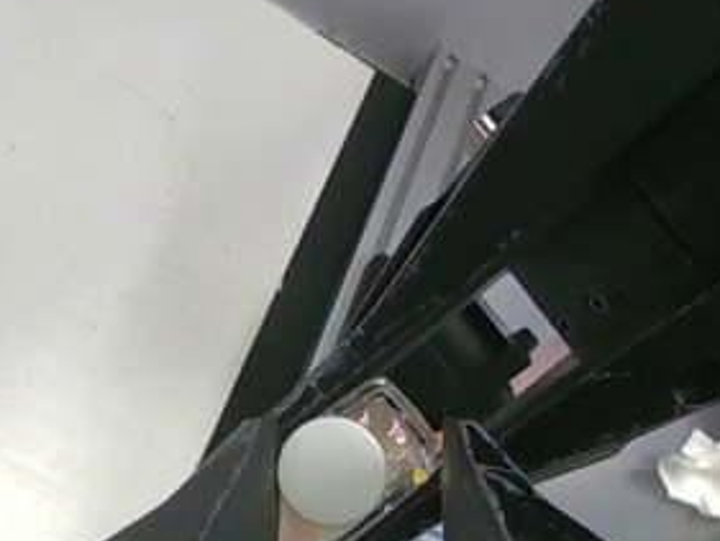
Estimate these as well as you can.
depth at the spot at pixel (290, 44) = 0.741 metres
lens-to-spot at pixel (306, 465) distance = 0.141 metres
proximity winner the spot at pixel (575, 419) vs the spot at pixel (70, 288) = the spot at pixel (575, 419)
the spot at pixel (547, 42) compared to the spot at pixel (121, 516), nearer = the spot at pixel (121, 516)
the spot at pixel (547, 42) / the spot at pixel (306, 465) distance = 0.683 metres
